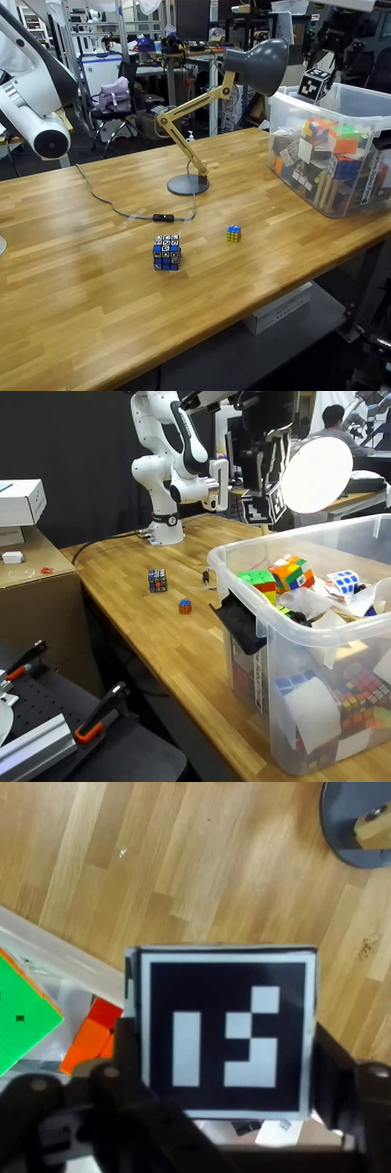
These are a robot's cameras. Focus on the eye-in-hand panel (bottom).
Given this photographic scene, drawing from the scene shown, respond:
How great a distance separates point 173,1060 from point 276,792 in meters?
0.455

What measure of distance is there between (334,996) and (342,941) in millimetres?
72

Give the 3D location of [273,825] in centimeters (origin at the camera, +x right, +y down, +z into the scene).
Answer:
(8.6, -17.1, 53.8)

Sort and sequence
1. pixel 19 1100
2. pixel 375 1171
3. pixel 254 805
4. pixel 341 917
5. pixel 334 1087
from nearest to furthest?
pixel 375 1171, pixel 19 1100, pixel 334 1087, pixel 254 805, pixel 341 917

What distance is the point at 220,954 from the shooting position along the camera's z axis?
14.5cm

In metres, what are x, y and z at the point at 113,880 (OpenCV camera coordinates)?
(-0.088, -0.104, 0.491)

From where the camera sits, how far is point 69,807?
17.99 inches

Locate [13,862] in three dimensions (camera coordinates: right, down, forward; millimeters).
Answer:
(-184, -118, 450)

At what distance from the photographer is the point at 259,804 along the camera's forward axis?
52.5cm

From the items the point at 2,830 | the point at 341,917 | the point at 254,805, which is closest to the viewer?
the point at 2,830

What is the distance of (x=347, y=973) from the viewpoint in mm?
629

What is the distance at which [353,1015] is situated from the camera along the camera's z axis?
2.143ft

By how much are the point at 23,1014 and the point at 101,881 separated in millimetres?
266

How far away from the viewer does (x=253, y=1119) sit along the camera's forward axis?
15.1cm

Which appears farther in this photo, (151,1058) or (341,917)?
(341,917)

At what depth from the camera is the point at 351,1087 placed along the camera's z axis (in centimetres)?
13.4

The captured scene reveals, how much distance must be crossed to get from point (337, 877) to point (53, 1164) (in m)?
0.542

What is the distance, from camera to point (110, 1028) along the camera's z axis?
277mm

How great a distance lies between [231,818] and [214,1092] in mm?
427

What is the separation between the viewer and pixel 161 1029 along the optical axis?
0.145m

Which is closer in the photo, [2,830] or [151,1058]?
[151,1058]

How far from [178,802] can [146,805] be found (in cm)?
3.5

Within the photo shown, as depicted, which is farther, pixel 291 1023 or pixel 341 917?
pixel 341 917
